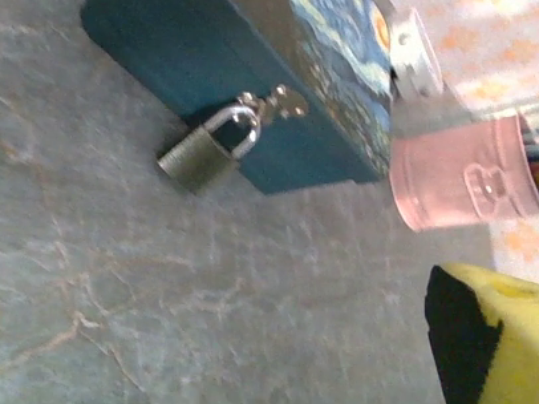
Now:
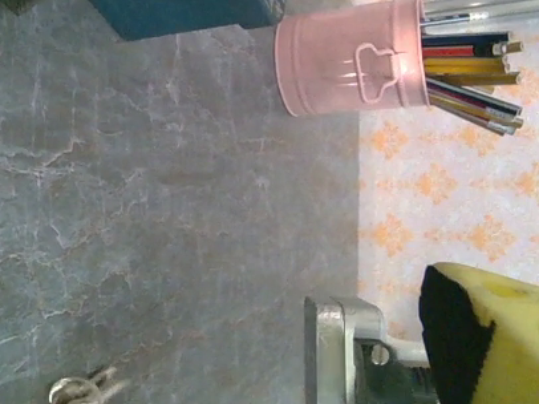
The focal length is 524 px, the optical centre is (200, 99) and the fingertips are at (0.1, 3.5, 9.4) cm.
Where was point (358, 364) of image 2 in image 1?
out of view
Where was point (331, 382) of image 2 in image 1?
out of view
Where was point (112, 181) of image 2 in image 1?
[268, 310]
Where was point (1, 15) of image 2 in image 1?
[188, 198]
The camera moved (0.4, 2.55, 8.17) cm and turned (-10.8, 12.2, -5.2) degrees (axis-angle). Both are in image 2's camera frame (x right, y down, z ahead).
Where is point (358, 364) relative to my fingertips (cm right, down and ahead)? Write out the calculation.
In image 1: out of view, so can't triangulate
Depth ≈ 16.2 cm
Right of the camera = (x - centre x) × depth / focal length = (358 - 200) × 16.2 / 524 = 4.9 cm
Down from the camera = (y - centre y) × depth / focal length = (364 - 99) × 16.2 / 524 = 8.2 cm
Offset = (right, down, depth) - fingertips = (4.9, 8.2, 16.2) - (0.1, 3.5, 9.4) = (4.8, 4.7, 6.8) cm
Between the fingers? no
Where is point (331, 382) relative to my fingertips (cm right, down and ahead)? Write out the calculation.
In image 1: out of view, so can't triangulate
Depth ≈ 16.1 cm
Right of the camera = (x - centre x) × depth / focal length = (331 - 200) × 16.1 / 524 = 4.0 cm
Down from the camera = (y - centre y) × depth / focal length = (382 - 99) × 16.1 / 524 = 8.7 cm
Offset = (right, down, depth) - fingertips = (4.0, 8.7, 16.1) - (0.1, 3.5, 9.4) = (3.9, 5.2, 6.7) cm
Between the fingers? no
